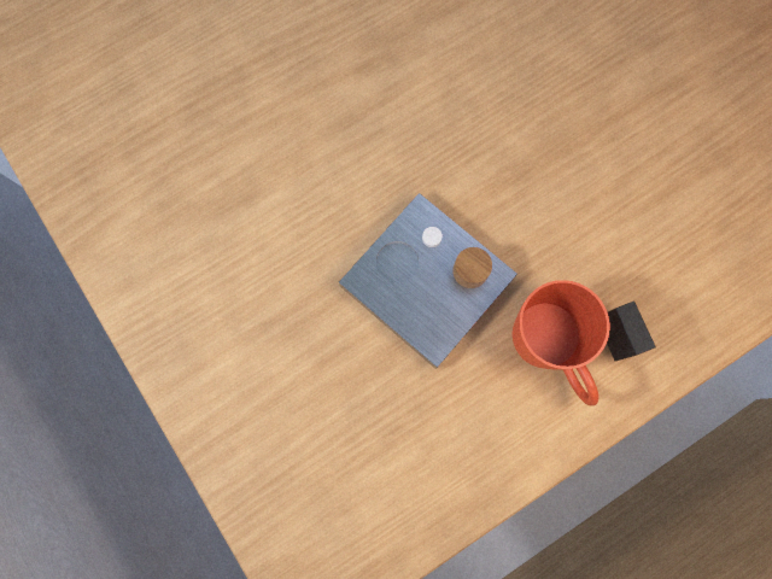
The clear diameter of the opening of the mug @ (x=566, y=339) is 8.3 centimeters.
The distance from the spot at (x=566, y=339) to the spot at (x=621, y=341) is 6.2 centimeters.
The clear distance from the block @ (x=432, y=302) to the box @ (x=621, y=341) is 10.0 centimeters.
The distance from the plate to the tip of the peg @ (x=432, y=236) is 0.9 centimeters.
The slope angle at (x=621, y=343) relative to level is 90 deg.
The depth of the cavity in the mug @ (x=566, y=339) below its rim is 8.0 centimeters.
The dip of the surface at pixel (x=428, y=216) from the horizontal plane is 0 deg.
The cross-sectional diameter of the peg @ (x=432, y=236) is 2.1 centimeters.
